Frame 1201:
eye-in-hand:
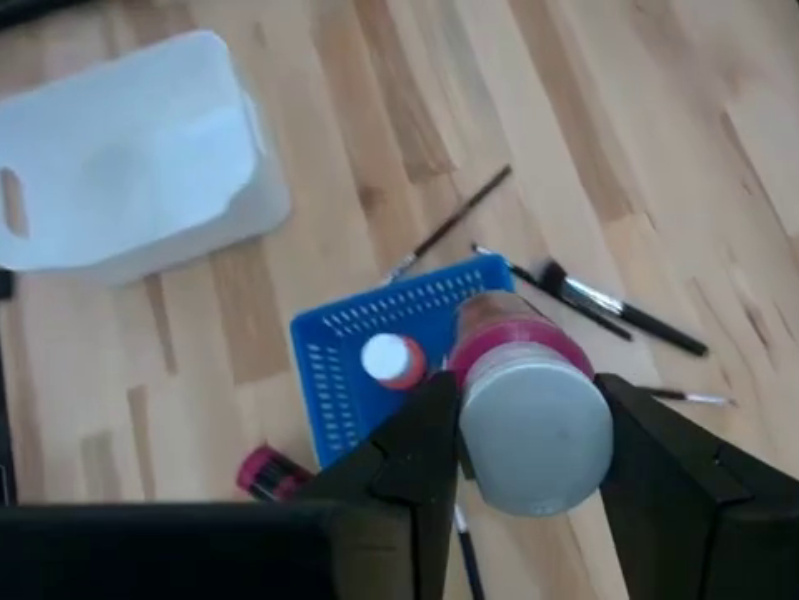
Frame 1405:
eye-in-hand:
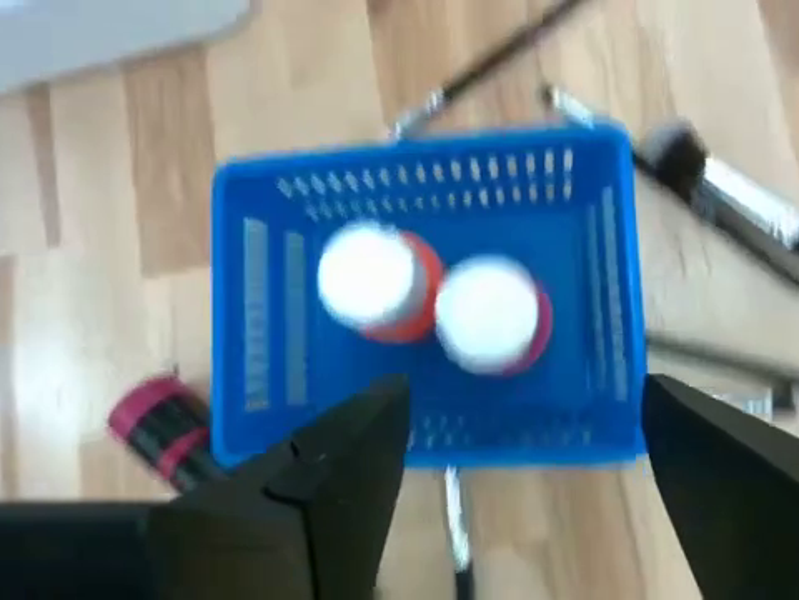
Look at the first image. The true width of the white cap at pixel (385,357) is 2.8 cm.
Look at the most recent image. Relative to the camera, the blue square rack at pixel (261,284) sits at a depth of 22.4 cm.
